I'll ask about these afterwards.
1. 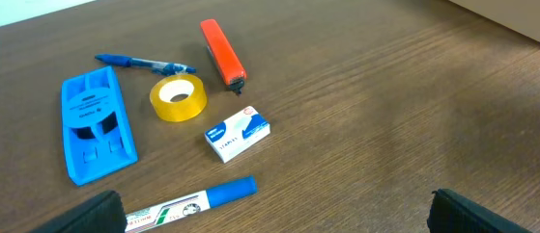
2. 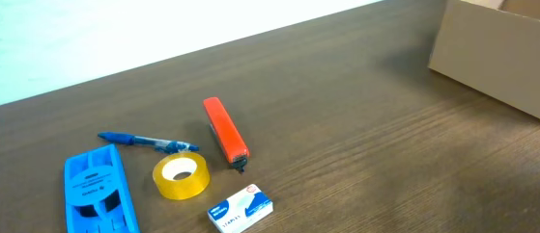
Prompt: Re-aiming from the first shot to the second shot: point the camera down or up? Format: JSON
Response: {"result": "up"}

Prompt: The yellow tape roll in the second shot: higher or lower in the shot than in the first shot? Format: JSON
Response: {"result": "lower"}

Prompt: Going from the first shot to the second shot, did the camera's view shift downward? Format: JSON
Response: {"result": "no"}

